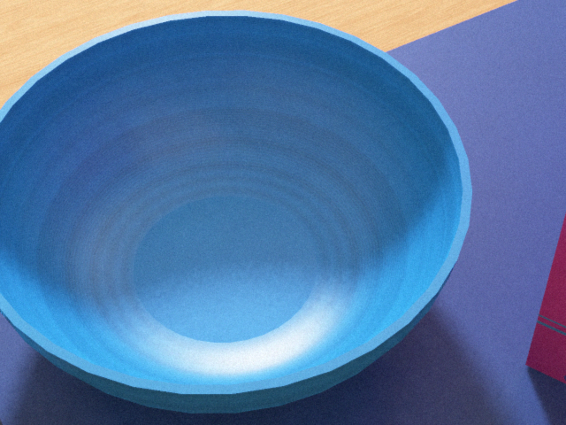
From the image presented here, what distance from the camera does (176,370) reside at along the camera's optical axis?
1.281ft

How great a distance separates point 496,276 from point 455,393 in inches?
2.01

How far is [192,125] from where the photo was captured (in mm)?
450

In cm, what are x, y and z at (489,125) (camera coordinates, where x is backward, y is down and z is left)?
(-47.0, -3.4, -8.1)

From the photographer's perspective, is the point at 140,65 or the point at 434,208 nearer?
the point at 434,208

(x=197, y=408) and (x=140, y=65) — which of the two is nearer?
(x=197, y=408)

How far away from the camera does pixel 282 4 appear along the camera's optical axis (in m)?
1.682

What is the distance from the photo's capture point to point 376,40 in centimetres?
163.3

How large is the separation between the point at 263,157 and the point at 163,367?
0.317 ft

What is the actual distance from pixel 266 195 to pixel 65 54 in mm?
88

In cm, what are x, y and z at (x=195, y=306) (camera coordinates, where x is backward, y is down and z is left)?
(-41.0, 3.2, 3.0)

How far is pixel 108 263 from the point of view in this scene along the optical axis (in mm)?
422

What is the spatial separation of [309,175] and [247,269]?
0.151 feet

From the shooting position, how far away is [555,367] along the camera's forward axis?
390 mm

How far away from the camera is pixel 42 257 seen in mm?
408

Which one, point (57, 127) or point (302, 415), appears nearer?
point (302, 415)

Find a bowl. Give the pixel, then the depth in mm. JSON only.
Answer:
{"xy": [225, 209], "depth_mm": 438}

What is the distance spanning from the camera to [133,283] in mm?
417
